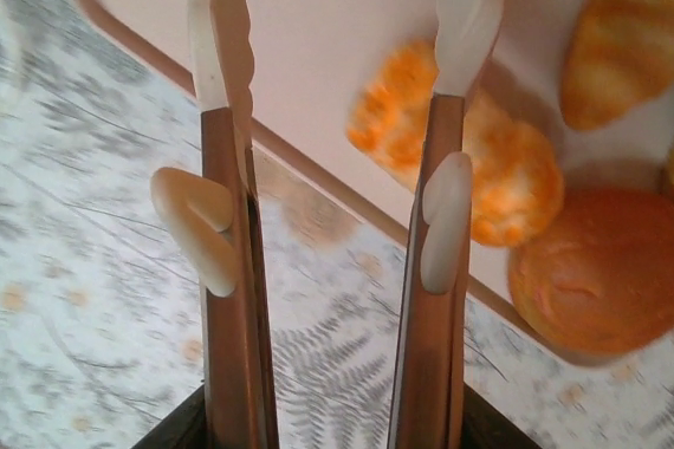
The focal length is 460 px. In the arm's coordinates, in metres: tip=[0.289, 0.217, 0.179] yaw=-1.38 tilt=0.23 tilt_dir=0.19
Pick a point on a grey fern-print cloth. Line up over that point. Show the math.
Grey fern-print cloth: at (71, 319)
Going straight down, the gripper lands at: (326, 231)
Offset right in the picture ≈ -0.159 m
Offset up in the picture ≈ -0.054 m
Picture right, in the arm's axes = (cos(yaw), sin(yaw)) = (cos(-1.38), sin(-1.38)) = (0.190, -0.982)
Picture up, in the arm's axes = (-sin(yaw), cos(yaw)) = (0.982, 0.190)
Move = offset right × picture right + offset up × picture up = -0.159 × (0.190, -0.982) + (-0.054) × (0.982, 0.190) = (-0.083, 0.146) m
Goal = tip + move = (0.289, 0.217) + (-0.083, 0.146) = (0.206, 0.363) m
Length of the move = √((-0.083)² + 0.146²) = 0.168 m
Lined up before the move (within 0.02 m)? 0.168 ≥ 0.02, so no
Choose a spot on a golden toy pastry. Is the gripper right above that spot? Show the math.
Golden toy pastry: at (633, 47)
Going straight down, the gripper lands at: (326, 231)
Offset right in the picture ≈ 0.140 m
Offset up in the picture ≈ 0.091 m
Picture right, in the arm's axes = (cos(yaw), sin(yaw)) = (cos(-1.38), sin(-1.38)) = (0.190, -0.982)
Picture up, in the arm's axes = (-sin(yaw), cos(yaw)) = (0.982, 0.190)
Move = offset right × picture right + offset up × picture up = 0.140 × (0.190, -0.982) + 0.091 × (0.982, 0.190) = (0.116, -0.120) m
Goal = tip + move = (0.289, 0.217) + (0.116, -0.120) = (0.405, 0.097) m
Length of the move = √(0.116² + (-0.120)²) = 0.167 m
Lined up (within 0.02 m)? 0.167 ≥ 0.02, so no
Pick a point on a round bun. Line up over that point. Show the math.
Round bun: at (607, 279)
Going straight down, the gripper lands at: (326, 231)
Offset right in the picture ≈ 0.135 m
Offset up in the picture ≈ -0.015 m
Picture right, in the arm's axes = (cos(yaw), sin(yaw)) = (cos(-1.38), sin(-1.38)) = (0.190, -0.982)
Picture up, in the arm's axes = (-sin(yaw), cos(yaw)) = (0.982, 0.190)
Move = offset right × picture right + offset up × picture up = 0.135 × (0.190, -0.982) + (-0.015) × (0.982, 0.190) = (0.011, -0.135) m
Goal = tip + move = (0.289, 0.217) + (0.011, -0.135) = (0.300, 0.082) m
Length of the move = √(0.011² + (-0.135)²) = 0.135 m
Lined up before the move (within 0.02 m)? 0.135 ≥ 0.02, so no
